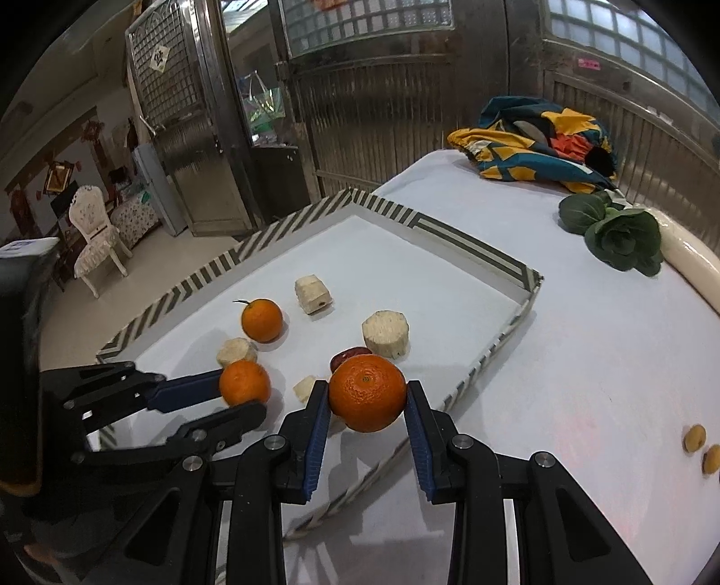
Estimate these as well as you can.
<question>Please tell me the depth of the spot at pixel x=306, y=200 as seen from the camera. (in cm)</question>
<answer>142.7 centimeters</answer>
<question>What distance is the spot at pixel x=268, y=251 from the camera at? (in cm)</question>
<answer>26.4 centimeters</answer>
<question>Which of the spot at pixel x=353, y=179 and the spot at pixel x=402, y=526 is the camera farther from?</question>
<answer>the spot at pixel x=353, y=179</answer>
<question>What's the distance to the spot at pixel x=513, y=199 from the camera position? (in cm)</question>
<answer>31.5 centimeters</answer>
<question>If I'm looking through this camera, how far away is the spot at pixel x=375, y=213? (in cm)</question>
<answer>28.0 centimeters</answer>
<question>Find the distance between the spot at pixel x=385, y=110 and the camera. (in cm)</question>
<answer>61.8 centimeters</answer>
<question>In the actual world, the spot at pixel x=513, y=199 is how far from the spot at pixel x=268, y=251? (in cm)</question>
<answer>32.1 centimeters</answer>
